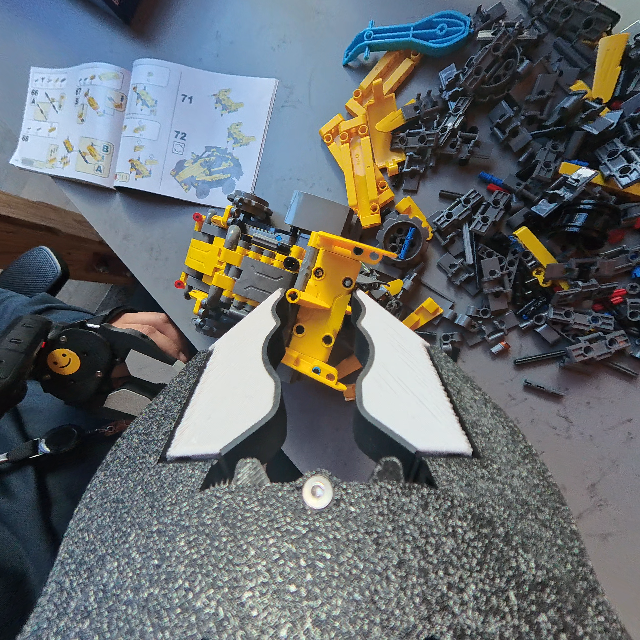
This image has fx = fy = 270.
Query: Give the 3D distance separating the grey desk at pixel (567, 450) and point (391, 599). Answer in m.
Result: 0.232 metres
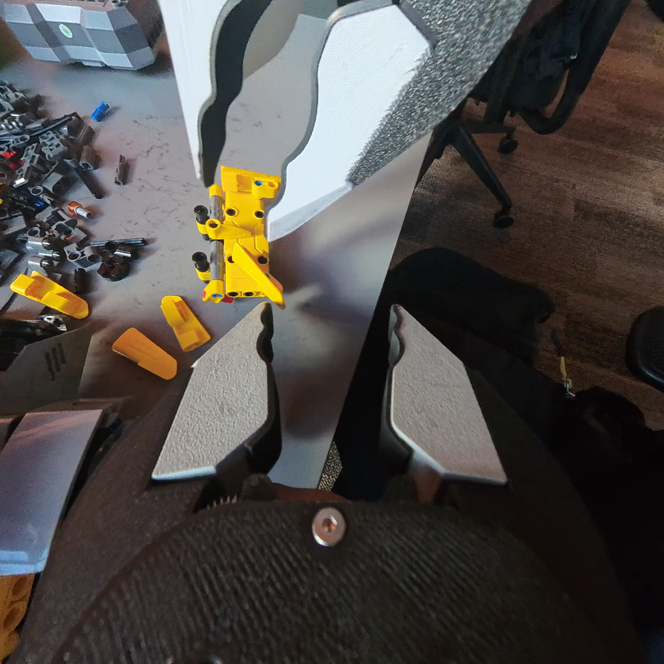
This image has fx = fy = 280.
Query: Give the 3D distance separating the assembly at pixel (240, 233) and point (108, 236). Answer in m.
Result: 0.095 metres
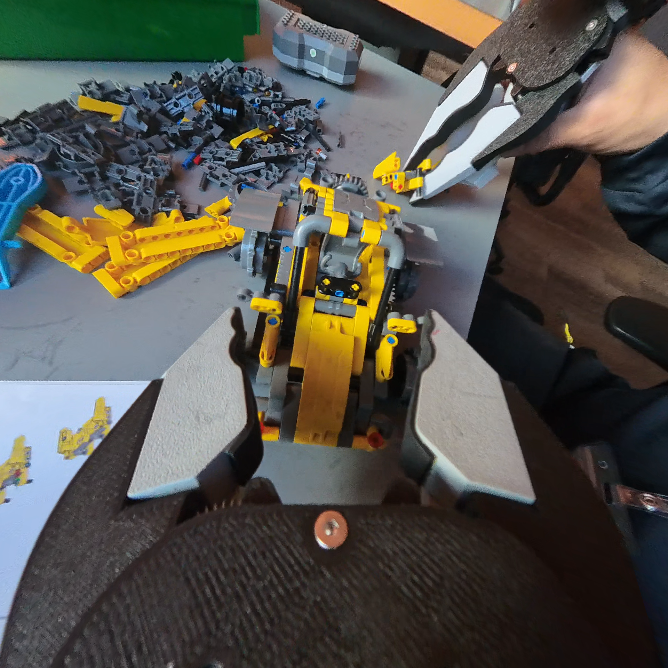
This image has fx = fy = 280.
Query: Give the 3D distance separating point (215, 477) and the yellow vehicle model at pixel (325, 325). Answer in m.
Result: 0.099 metres
